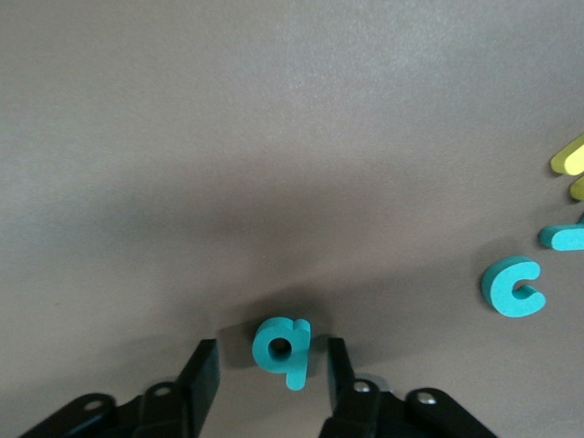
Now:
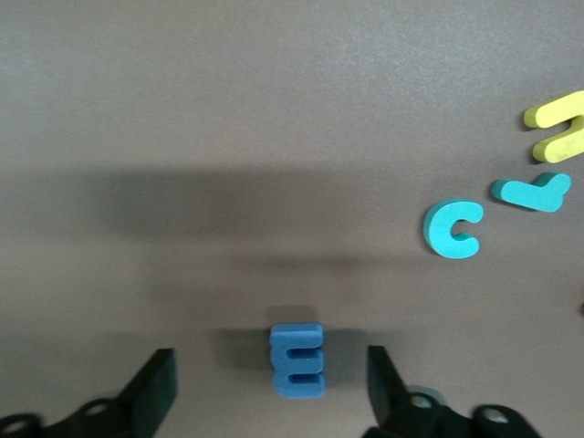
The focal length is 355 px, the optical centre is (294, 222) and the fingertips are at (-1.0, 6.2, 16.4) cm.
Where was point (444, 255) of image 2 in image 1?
[507, 315]
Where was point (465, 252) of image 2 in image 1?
[530, 308]
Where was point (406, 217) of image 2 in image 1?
[463, 281]
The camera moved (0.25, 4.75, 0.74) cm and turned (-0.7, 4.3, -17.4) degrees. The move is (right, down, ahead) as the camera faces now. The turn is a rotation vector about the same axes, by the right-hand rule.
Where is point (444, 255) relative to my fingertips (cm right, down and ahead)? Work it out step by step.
Match in image 1: (507, 315)
Lens distortion: small
Without the rotation = (507, 315) rotated by (0.7, -4.3, 17.4) degrees = (437, 360)
Disparity in y = 360 - 255 = 105 px
Pixels from centre = 360 - 222 = 138 px
Depth = (focal length * move down - pixels from centre * move ahead) / disparity = (355 * 4.75 - 138 * 0.74) / 105 = (1686.25 - 102.12) / 105 = 1584.13 / 105 = 15.1 cm
Right of the camera = (x - centre x) * depth / focal length = (444 - 294) * 15.1 / 355 = 6.4 cm
Down from the camera = (y - centre y) * depth / focal length = (255 - 222) * 15.1 / 355 = 1.4 cm
From the fingertips = (right, down, depth) - fingertips = (6.4, 1.4, 15.1) - (-1.0, 6.2, 16.4) = (7.4, -4.8, -1.3) cm
If I closed now, would that point be between the fingertips? no
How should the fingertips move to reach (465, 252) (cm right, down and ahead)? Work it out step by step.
Match in image 1: (530, 308)
Lens distortion: small
Without the rotation = (530, 308) rotated by (0.7, -4.3, 17.4) degrees = (459, 360)
Disparity in y = 360 - 252 = 108 px
Pixels from centre = 360 - 222 = 138 px
Depth = (focal length * move down - pixels from centre * move ahead) / disparity = (355 * 4.75 - 138 * 0.74) / 108 = (1686.25 - 102.12) / 108 = 1584.13 / 108 = 14.7 cm
Right of the camera = (x - centre x) * depth / focal length = (465 - 294) * 14.7 / 355 = 7.1 cm
Down from the camera = (y - centre y) * depth / focal length = (252 - 222) * 14.7 / 355 = 1.2 cm
From the fingertips = (right, down, depth) - fingertips = (7.1, 1.2, 14.7) - (-1.0, 6.2, 16.4) = (8.1, -5.0, -1.7) cm
If I closed now, would that point be between the fingertips? no
